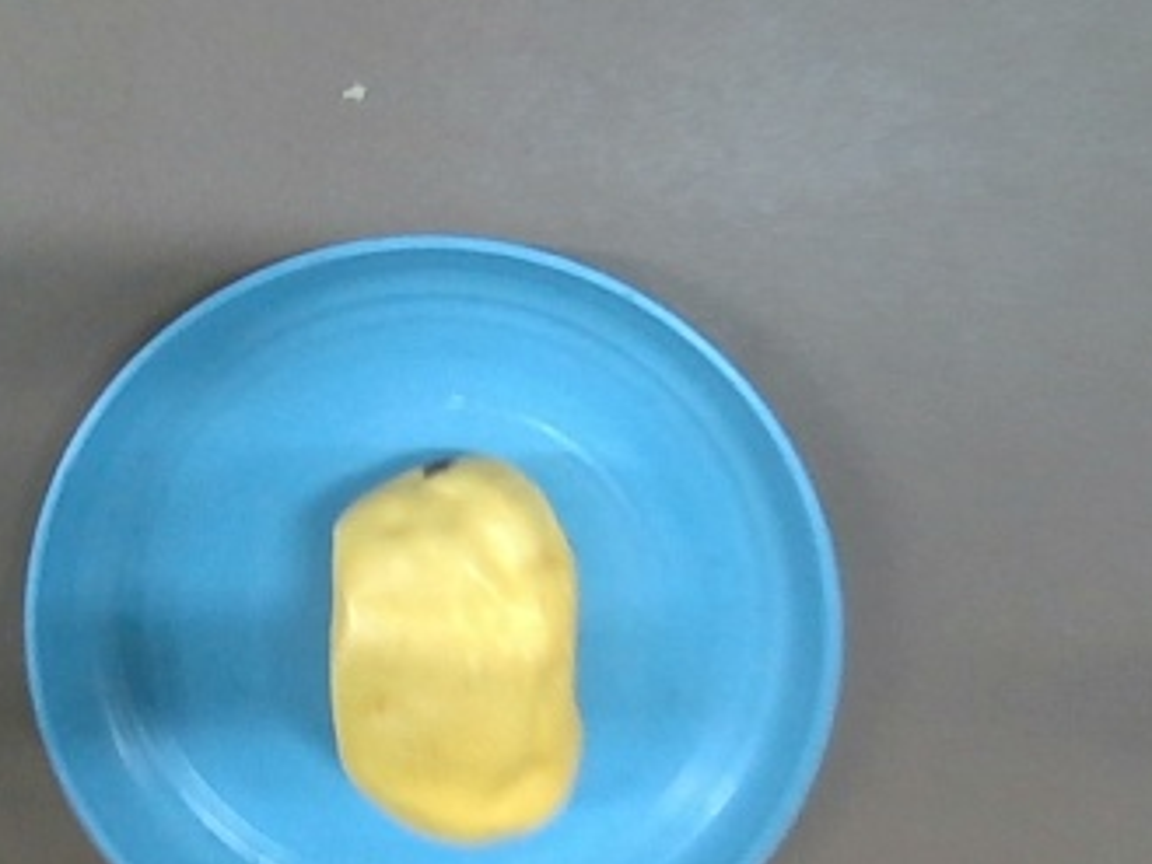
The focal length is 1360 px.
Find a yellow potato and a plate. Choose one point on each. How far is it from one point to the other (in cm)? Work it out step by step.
Yellow potato: pixel (449, 561), depth ≈ 29.5 cm
Plate: pixel (351, 362), depth ≈ 32.4 cm
Gap across the image ≈ 5.4 cm
Depth gap = 32.4 − 29.5 = 2.9 cm
Distance = √(gap across the image² + depth gap²) = √(5.4² + 2.9²) = 6.1 cm
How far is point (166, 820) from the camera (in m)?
0.343
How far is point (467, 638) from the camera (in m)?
0.295
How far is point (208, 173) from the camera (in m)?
0.322
